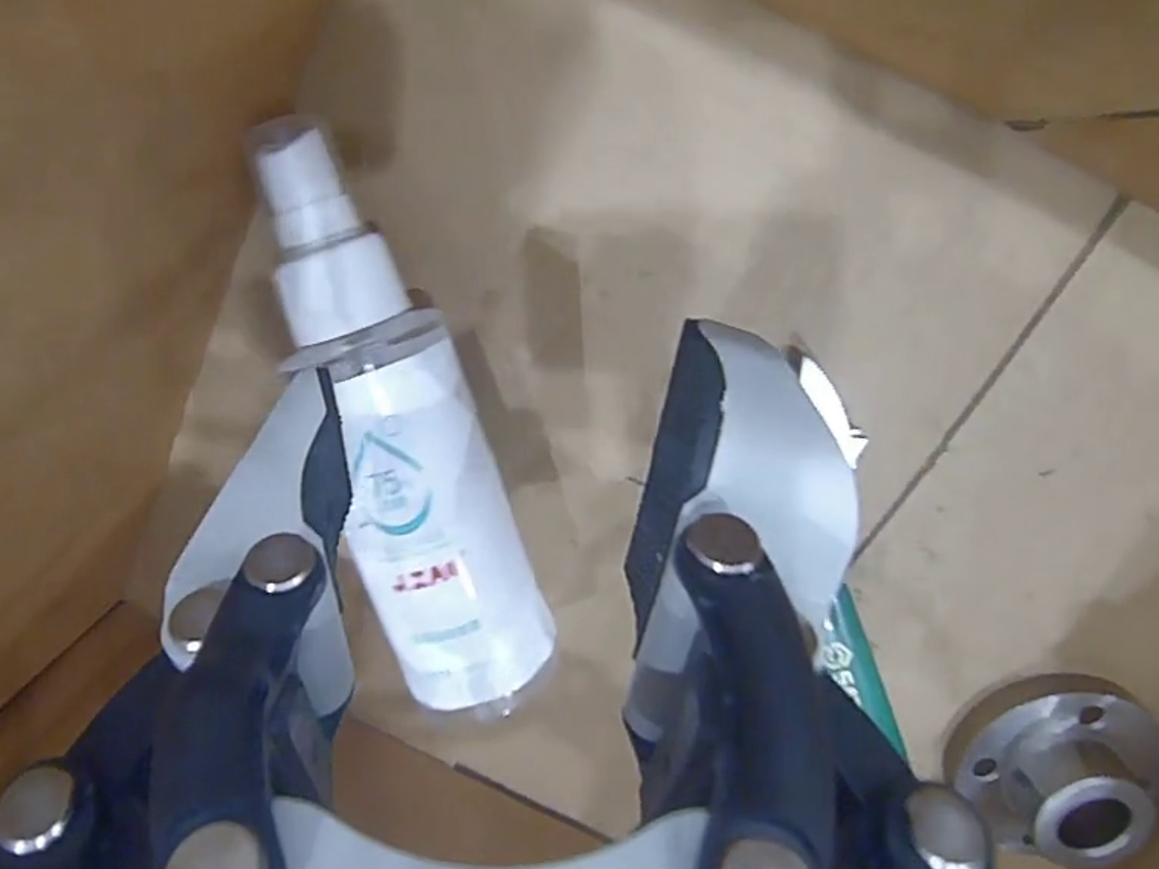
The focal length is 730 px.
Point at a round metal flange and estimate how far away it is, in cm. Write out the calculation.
Pixel: (1066, 767)
Opposite edges: (951, 732), (1158, 795)
Size in the image = √((1158 − 951)² + (795 − 732)²) = 216 px
Actual size ≈ 5.4 cm
Depth = focal length × actual size ÷ size in the image = 730 × 5.4 ÷ 216 = 18.3 cm
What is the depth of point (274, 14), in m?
0.146
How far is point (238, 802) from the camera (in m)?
0.062
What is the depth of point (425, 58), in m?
0.164
